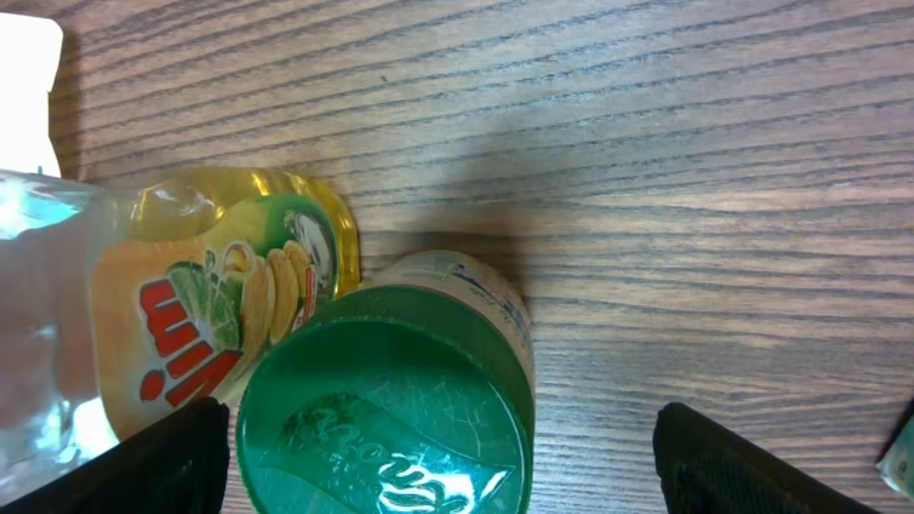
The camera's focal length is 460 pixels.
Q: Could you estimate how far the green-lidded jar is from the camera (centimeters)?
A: 9.7cm
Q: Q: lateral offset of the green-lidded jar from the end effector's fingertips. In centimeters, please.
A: 1.4cm to the left
